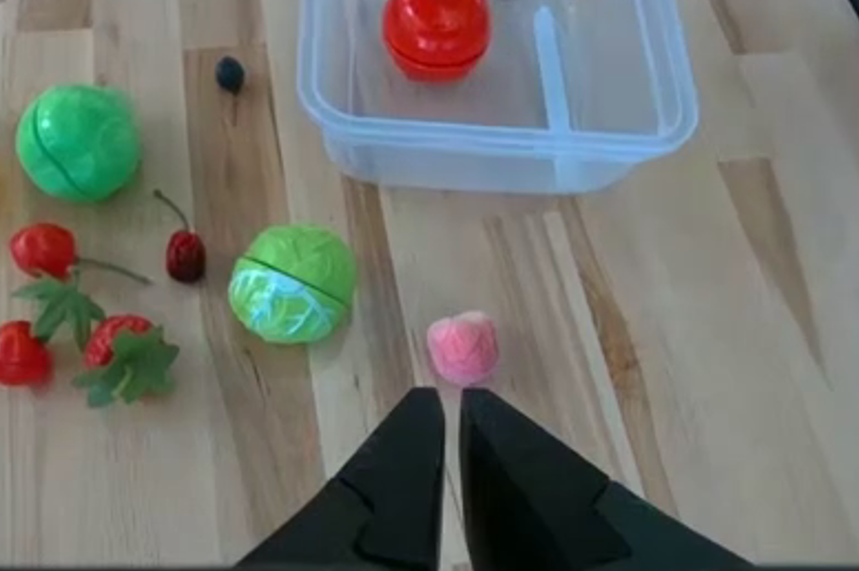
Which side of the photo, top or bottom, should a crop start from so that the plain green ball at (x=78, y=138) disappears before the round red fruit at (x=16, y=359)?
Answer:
top
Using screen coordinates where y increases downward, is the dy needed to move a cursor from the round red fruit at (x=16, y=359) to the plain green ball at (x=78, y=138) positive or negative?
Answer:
negative
